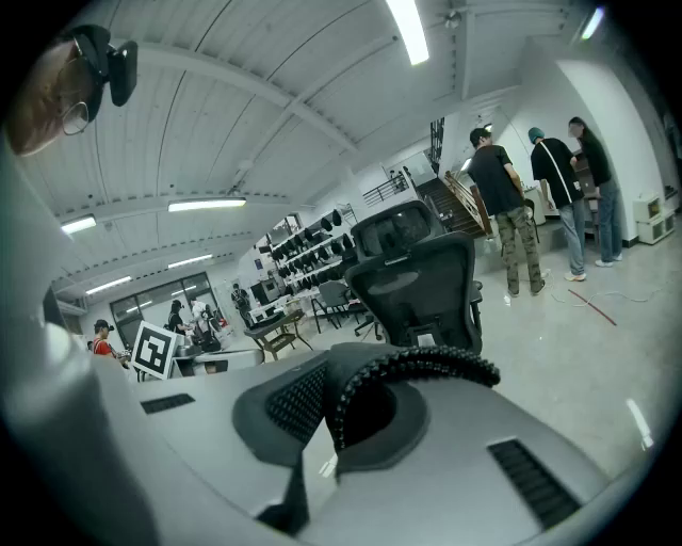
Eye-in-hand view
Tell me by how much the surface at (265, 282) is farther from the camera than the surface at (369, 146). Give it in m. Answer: 0.77 meters more distance.
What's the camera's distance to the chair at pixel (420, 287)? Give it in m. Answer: That's 0.61 meters.
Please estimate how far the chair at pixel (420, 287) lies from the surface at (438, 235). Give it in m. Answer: Somewhere around 0.22 meters.
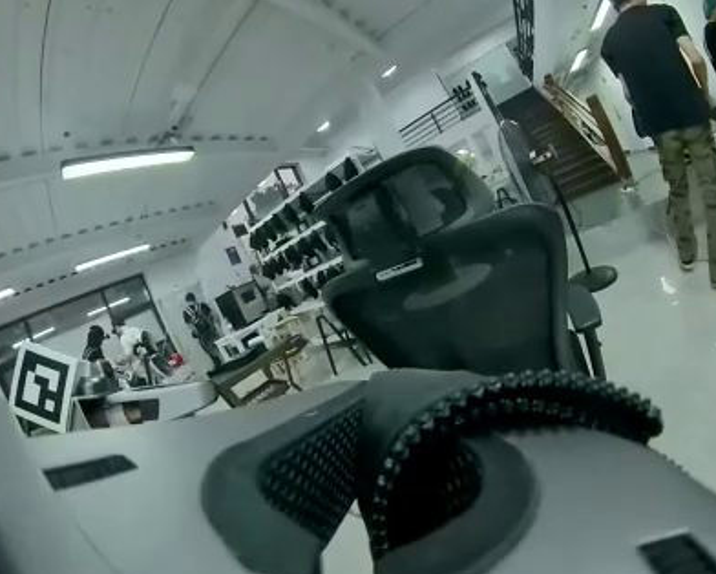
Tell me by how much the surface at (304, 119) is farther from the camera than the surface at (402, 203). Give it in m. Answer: 2.60 meters more distance.
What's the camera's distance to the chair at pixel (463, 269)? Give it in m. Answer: That's 0.47 meters.
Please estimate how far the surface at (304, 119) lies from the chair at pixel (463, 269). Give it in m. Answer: Somewhere around 3.39 meters.
